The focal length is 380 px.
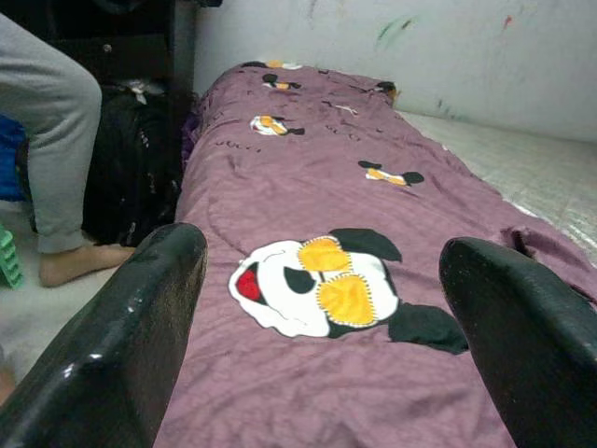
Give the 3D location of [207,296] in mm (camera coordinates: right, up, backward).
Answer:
(-97, -77, -395)

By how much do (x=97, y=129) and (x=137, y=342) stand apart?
923mm

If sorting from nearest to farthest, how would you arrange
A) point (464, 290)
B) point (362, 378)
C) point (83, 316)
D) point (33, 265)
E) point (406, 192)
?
point (83, 316)
point (464, 290)
point (362, 378)
point (406, 192)
point (33, 265)

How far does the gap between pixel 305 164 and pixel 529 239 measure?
1.396 feet

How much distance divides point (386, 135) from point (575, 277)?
0.682m

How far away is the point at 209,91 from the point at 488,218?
3.268 ft

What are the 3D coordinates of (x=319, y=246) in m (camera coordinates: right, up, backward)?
(0.023, -0.032, -0.493)

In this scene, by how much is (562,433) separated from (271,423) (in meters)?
0.230

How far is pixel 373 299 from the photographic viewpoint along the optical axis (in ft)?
1.370

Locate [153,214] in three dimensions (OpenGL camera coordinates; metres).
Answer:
(-0.420, 0.022, -1.076)

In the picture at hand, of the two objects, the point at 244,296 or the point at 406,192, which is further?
the point at 406,192

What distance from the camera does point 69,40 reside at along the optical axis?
3.182ft

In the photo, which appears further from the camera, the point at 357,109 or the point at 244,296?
the point at 357,109

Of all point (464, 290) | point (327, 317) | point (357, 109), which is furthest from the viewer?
point (357, 109)

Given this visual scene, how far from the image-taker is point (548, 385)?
0.062 m

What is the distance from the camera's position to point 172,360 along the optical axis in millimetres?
78

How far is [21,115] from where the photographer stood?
74.5cm

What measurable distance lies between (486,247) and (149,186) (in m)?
1.061

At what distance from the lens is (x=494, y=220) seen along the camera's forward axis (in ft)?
2.201

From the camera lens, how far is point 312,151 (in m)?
0.833

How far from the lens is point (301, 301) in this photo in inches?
15.70

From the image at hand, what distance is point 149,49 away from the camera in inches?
39.84

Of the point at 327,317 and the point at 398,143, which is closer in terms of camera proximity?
the point at 327,317
